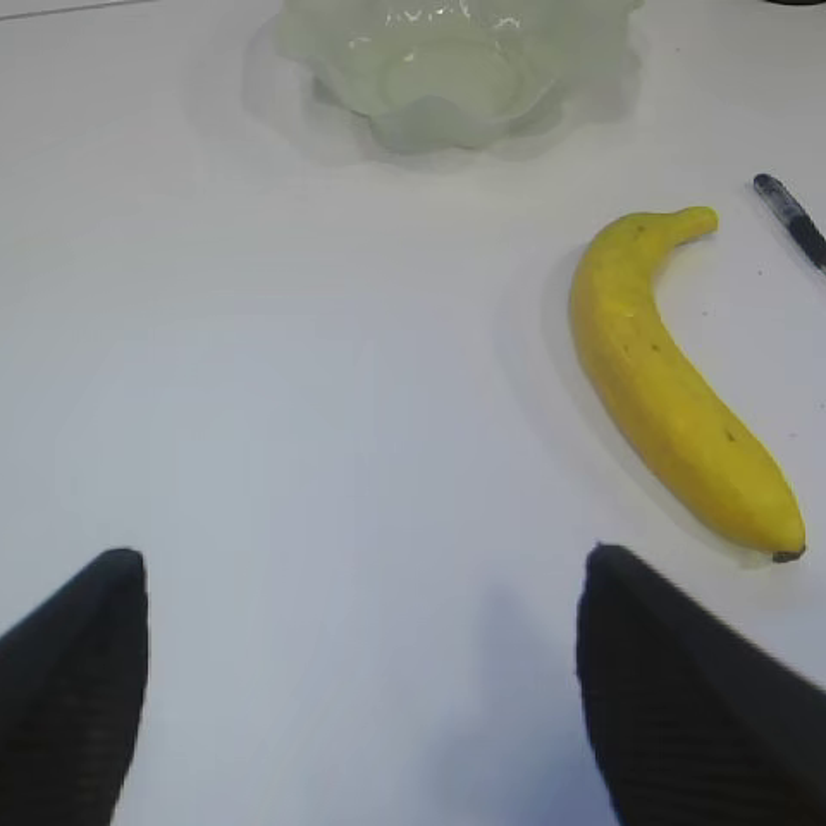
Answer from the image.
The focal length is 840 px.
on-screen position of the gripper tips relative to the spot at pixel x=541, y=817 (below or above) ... above
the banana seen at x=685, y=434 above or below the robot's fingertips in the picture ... above
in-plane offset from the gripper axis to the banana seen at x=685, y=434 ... right 0.137 metres, down 0.072 metres
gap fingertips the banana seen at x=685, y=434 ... 0.269 metres
